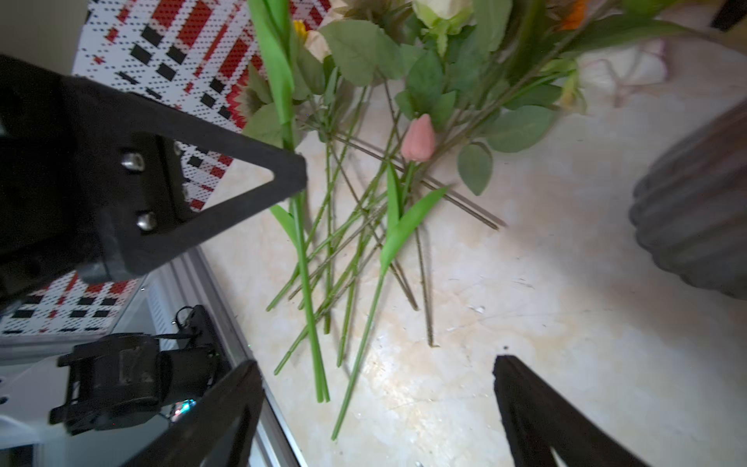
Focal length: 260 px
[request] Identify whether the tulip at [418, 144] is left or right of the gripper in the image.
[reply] right
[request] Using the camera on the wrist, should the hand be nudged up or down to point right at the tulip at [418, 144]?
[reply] up
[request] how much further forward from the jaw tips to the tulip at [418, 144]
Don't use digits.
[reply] twenty-one centimetres
